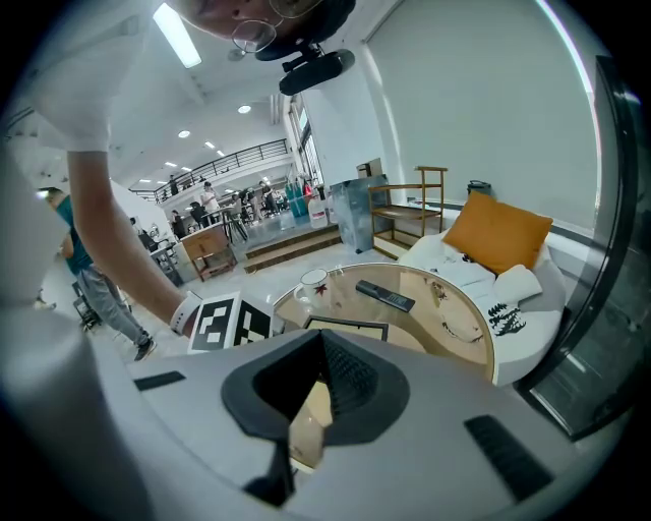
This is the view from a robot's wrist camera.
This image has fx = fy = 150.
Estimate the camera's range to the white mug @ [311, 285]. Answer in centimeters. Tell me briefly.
About 39.4 cm.
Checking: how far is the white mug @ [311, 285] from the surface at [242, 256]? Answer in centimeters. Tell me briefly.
Roughly 259.1 cm.
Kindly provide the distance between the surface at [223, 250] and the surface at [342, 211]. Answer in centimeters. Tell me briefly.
Close to 193.4 cm.
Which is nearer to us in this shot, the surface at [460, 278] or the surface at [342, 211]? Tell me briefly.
The surface at [460, 278], I think.
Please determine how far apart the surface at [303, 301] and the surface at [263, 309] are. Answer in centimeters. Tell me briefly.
~26.2 cm
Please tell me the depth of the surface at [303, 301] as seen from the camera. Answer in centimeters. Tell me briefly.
The surface at [303, 301] sits about 41.9 cm away.
